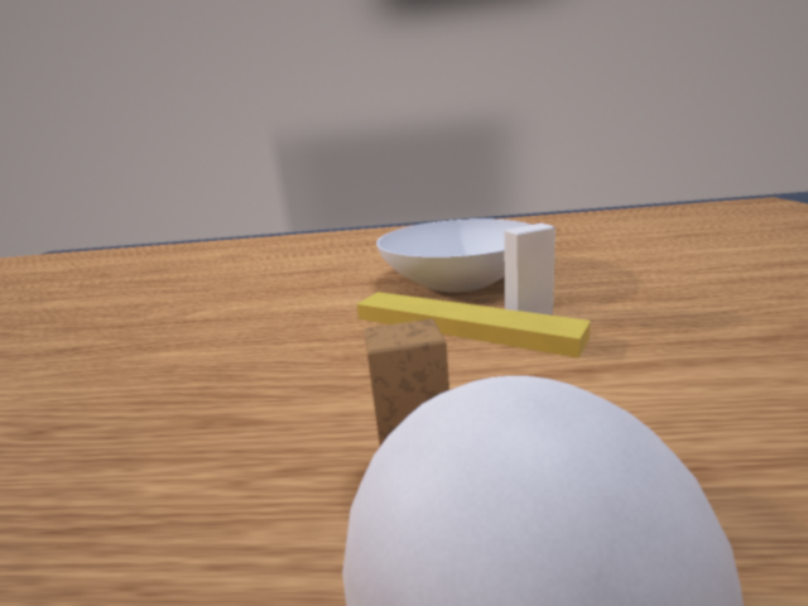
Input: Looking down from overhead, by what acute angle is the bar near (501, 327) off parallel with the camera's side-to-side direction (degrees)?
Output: 33
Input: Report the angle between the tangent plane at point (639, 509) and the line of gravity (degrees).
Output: 53
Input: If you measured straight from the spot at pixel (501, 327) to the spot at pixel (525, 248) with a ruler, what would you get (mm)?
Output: 51
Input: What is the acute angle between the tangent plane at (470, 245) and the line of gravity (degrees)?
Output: 46
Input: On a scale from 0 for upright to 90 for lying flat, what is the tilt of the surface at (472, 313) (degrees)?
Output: 90
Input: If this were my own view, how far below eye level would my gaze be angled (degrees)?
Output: 21
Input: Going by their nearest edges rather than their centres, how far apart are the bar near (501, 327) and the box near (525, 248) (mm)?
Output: 5
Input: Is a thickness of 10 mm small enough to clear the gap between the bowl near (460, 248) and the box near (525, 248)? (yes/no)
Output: Yes.
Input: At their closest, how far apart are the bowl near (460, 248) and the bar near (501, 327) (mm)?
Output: 19
